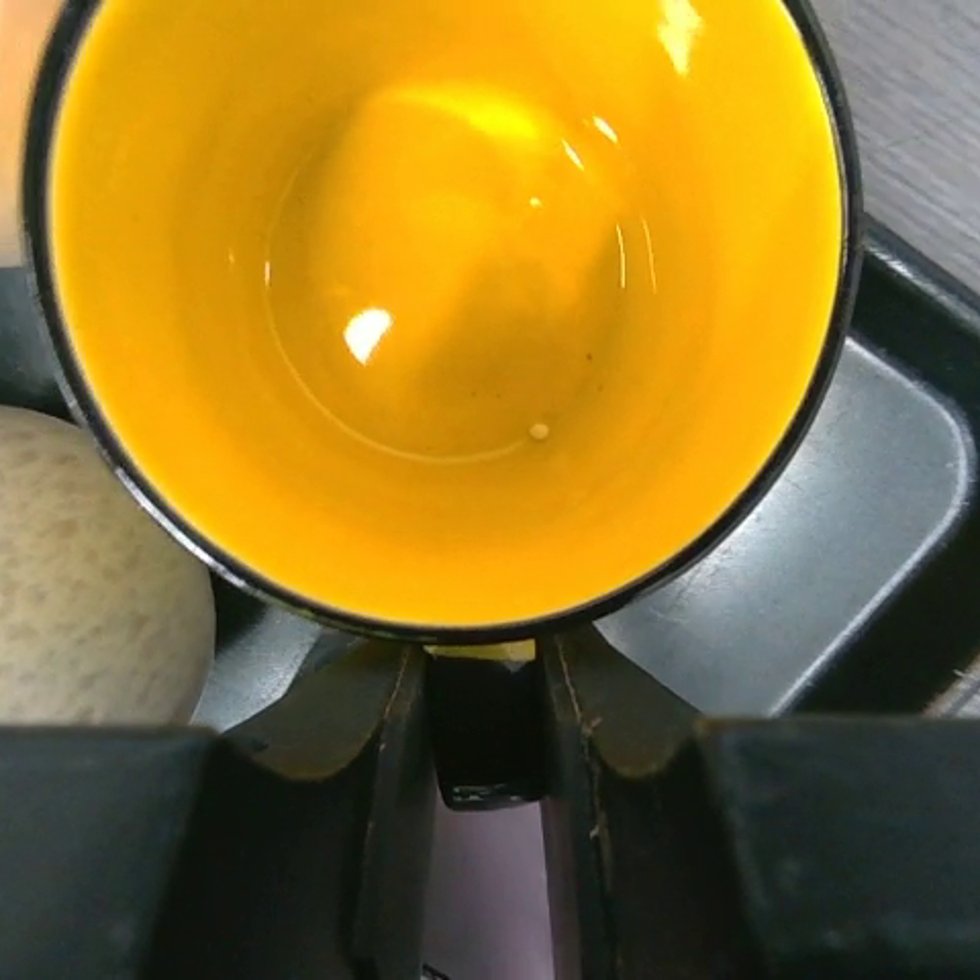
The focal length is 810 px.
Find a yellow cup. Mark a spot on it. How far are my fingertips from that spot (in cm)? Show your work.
Where the fingertips would meet: at (487, 595), depth ≈ 14.9 cm
Yellow cup: at (450, 301), depth ≈ 14.3 cm
Ahead = object depth − fingertip depth = 14.3 − 14.9 = -0.6 cm
Right of the fingertips ≈ -0.7 cm
Down from the fingertips ≈ -5.3 cm
Straight-line distance = √(ahead² + right² + down²) = √((-0.6)² + (-0.7)² + (-5.3)²) = 5.4 cm
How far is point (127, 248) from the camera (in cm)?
9.5
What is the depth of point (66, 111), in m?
0.082
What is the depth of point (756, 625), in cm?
18.8
